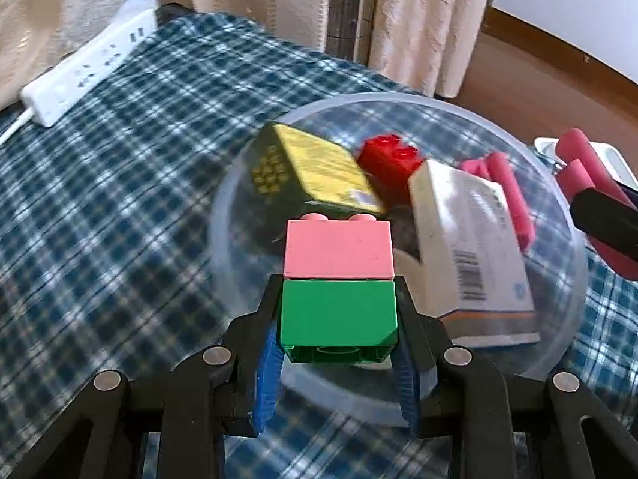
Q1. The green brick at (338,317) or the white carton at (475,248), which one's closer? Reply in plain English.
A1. Of the white carton at (475,248) and the green brick at (338,317), nearest the camera position is the green brick.

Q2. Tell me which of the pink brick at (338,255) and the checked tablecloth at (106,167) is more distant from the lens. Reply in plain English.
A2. When the pink brick at (338,255) and the checked tablecloth at (106,167) are compared by camera distance, the farther is the checked tablecloth.

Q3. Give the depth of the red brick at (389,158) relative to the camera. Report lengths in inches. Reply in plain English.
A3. The distance between the lens and the red brick at (389,158) is 9.3 inches.

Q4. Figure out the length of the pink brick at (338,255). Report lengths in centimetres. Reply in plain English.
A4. A ruler laid along the pink brick at (338,255) would read about 3.1 centimetres.

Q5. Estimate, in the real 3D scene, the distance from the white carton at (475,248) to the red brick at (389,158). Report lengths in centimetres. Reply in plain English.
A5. The 3D distance between the white carton at (475,248) and the red brick at (389,158) comes to 8.5 centimetres.

